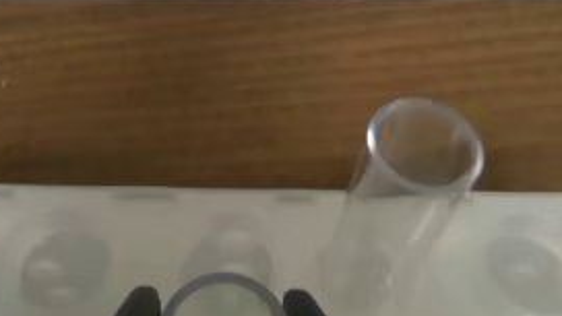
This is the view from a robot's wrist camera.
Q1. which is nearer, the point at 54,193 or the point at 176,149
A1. The point at 54,193

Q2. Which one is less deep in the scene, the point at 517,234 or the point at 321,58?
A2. The point at 517,234

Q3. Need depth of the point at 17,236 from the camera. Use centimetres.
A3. 12.9 cm

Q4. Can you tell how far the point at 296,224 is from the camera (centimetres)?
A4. 13.6 cm

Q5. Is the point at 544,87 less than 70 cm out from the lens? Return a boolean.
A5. True

